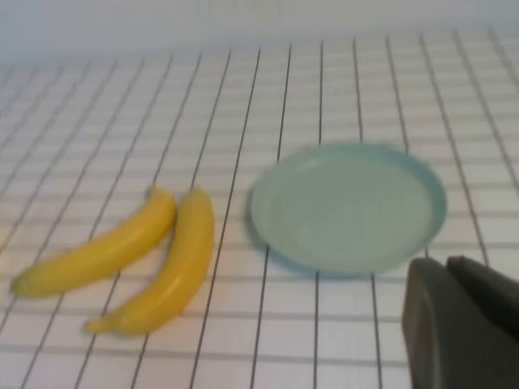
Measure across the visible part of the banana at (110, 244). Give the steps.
Physical span ≈ 16.0 cm
Edges: (32, 296), (174, 203)
Span in the image = √((174 - 32)² + (296 - 203)²) = 170 px
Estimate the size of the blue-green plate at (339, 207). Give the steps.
Physical span ≈ 18.4 cm
Edges: (251, 208), (446, 208)
Span in the image = 446 - 251 = 195 px
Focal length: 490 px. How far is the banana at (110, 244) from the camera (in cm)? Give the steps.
Depth = focal length · physical span / span in the image = 490 · 16.0 / 170 = 46.1 cm
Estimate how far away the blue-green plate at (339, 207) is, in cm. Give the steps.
Depth = focal length · physical span / span in the image = 490 · 18.4 / 195 = 46.2 cm
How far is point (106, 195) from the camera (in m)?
0.58
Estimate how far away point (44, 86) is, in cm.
79.2
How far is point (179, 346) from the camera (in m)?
0.42
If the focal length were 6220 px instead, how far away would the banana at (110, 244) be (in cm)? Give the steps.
Depth = focal length · physical span / span in the image = 6220 · 16.0 / 170 = 585.4 cm
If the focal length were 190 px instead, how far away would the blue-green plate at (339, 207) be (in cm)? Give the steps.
Depth = focal length · physical span / span in the image = 190 · 18.4 / 195 = 17.9 cm
